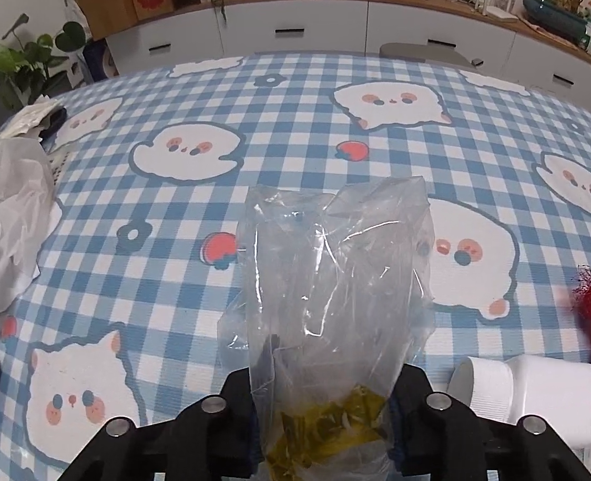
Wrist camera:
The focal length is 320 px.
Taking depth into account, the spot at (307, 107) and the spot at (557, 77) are one hundred thirty-five centimetres apart.
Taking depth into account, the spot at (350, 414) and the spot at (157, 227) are seventeen centimetres apart.
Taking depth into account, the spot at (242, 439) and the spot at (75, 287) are eighteen centimetres apart.
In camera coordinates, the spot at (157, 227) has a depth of twenty centimetres.
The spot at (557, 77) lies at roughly eighty-eight centimetres from the camera.
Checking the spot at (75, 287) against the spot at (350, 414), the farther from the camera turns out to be the spot at (75, 287).
